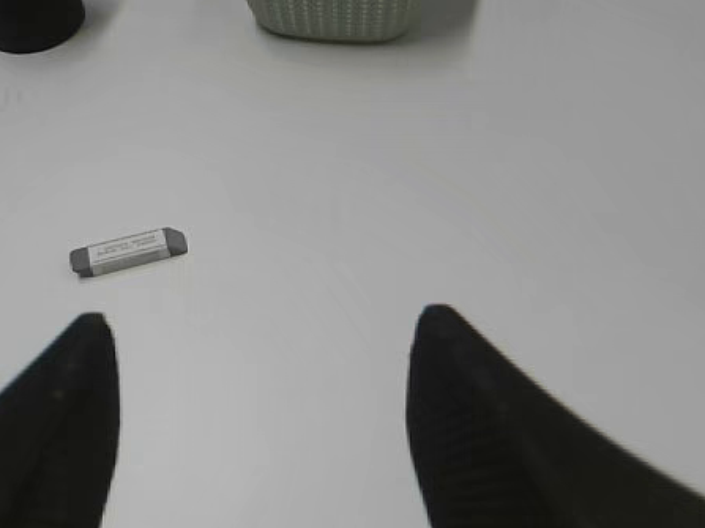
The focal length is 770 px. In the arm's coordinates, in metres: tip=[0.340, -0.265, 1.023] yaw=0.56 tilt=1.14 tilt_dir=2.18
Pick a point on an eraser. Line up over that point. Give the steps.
Eraser: at (149, 246)
Going straight down, the gripper lands: below the image
Error right in the image ≈ -0.083 m
Error up in the image ≈ 0.208 m
Image right, in the arm's axes = (cos(yaw), sin(yaw)) = (cos(0.56), sin(0.56)) = (0.847, 0.531)
Image up, in the arm's axes = (-sin(yaw), cos(yaw)) = (-0.531, 0.847)
Move = error right · image right + error up · image up = -0.083 · (0.847, 0.531) + 0.208 · (-0.531, 0.847) = (-0.181, 0.132) m
Target = tip + move = (0.340, -0.265) + (-0.181, 0.132) = (0.159, -0.133) m
Length of the move = √((-0.181)² + 0.132²) = 0.224 m
Lined up before moving (within 0.02 m)? 0.224 ≥ 0.02, so no
